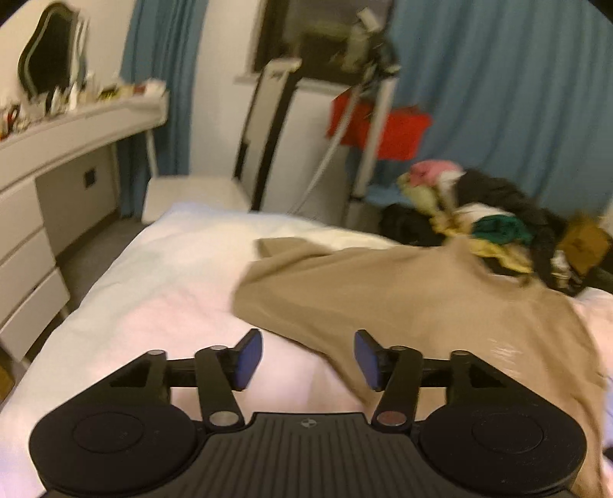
- the spot at pixel column 435, row 95 camera range: 1.101 m
- the spot at pixel column 264, row 393 camera range: 0.232 m
- the spot at pixel column 184, row 108 camera range: 1.262 m
